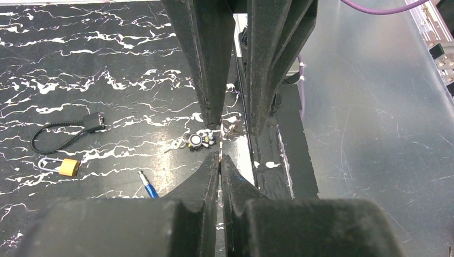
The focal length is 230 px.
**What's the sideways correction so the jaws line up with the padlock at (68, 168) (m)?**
About 0.283 meters to the left.

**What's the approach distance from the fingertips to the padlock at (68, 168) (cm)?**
About 13.5 centimeters.

